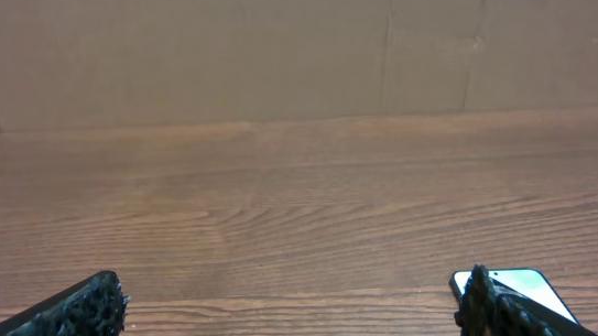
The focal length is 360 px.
> Is the fingertip distance to the phone shorter than 0.55 m?
yes
